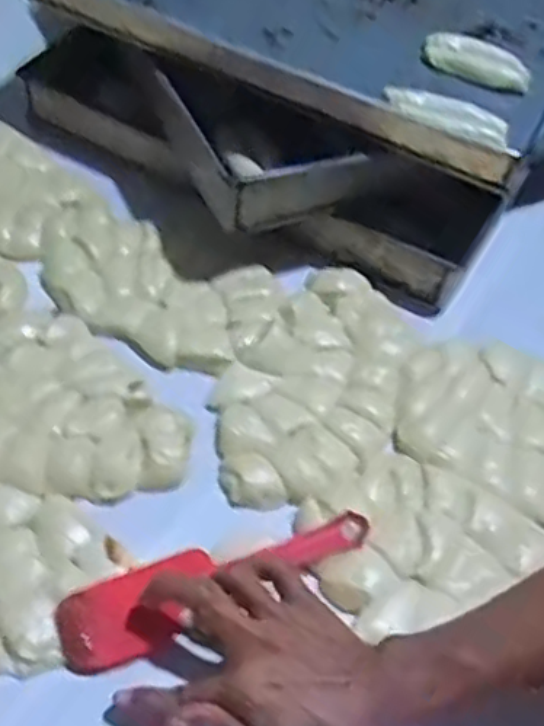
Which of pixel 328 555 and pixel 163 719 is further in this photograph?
pixel 328 555

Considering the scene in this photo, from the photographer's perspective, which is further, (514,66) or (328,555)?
(514,66)

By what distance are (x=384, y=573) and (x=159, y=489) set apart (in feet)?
0.530

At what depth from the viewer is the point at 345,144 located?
682 mm

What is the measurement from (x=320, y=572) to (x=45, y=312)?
303mm

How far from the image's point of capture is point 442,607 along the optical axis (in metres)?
0.528

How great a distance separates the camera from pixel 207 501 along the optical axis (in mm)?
573

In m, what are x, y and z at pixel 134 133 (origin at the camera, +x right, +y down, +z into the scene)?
(-0.125, -0.208, 0.748)

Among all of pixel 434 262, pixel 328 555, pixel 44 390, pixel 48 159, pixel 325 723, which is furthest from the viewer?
pixel 48 159

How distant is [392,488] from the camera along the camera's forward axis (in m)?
0.580

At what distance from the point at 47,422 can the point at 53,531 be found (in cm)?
8.8

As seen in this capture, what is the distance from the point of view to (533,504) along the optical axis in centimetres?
58.4

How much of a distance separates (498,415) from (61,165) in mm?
456

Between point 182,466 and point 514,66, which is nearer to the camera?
point 182,466

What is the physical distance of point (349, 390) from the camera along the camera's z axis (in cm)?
63.0

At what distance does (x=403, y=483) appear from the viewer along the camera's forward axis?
0.582 meters

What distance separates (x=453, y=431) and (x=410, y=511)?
0.249 feet

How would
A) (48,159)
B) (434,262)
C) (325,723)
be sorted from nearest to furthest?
(325,723), (434,262), (48,159)

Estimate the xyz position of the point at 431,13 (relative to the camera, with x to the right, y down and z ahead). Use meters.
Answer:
(0.154, -0.338, 0.798)

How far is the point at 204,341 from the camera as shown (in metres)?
0.646

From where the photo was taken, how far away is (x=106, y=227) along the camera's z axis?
28.34 inches

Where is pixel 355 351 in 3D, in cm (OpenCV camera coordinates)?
(6.6, -0.9, 65.6)

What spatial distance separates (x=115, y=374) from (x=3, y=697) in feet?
0.771
